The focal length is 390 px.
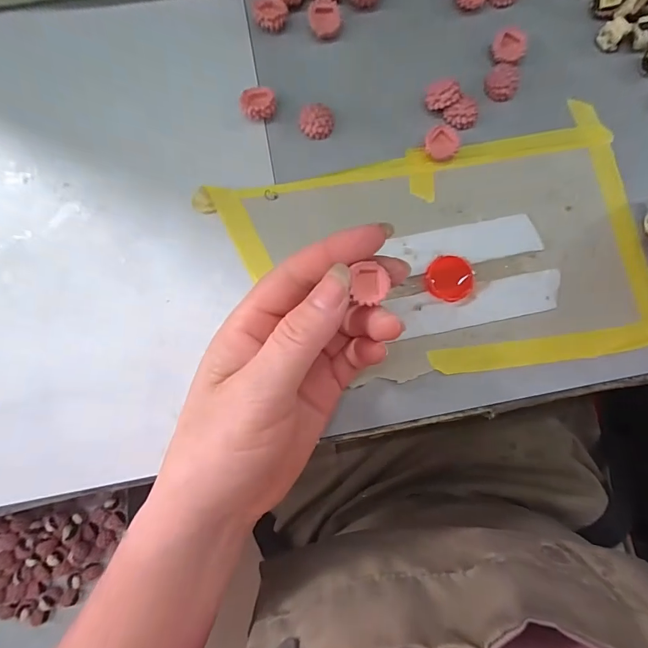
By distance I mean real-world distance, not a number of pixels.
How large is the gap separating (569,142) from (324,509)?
32.8 centimetres

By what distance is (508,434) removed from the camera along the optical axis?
0.314 metres

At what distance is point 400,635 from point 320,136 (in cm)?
25.0

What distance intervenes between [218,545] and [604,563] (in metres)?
0.192

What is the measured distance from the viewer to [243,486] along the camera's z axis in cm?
15.8

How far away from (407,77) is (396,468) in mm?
291

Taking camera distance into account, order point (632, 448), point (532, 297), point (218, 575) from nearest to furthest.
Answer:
point (218, 575) → point (532, 297) → point (632, 448)

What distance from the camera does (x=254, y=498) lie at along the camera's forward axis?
0.557 ft

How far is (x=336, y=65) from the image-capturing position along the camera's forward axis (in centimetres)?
23.7

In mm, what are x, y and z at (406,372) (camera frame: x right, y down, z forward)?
(47, 27, 217)

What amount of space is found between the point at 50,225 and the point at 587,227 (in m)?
0.315

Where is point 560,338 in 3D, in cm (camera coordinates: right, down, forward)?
(13.7, 0.8, 21.5)

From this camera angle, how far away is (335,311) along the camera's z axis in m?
0.158

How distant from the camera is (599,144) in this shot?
22.9 cm

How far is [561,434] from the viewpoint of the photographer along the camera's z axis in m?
0.334

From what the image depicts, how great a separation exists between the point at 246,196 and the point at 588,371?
22.4cm

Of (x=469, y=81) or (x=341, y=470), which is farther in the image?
(x=341, y=470)

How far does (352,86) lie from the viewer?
0.236m

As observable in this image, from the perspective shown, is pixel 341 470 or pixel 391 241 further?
pixel 341 470

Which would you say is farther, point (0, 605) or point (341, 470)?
point (0, 605)

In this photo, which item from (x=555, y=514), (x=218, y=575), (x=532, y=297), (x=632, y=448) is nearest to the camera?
(x=218, y=575)

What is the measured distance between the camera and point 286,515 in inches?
14.34

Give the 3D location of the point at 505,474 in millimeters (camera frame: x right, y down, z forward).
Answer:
(151, 124, 312)
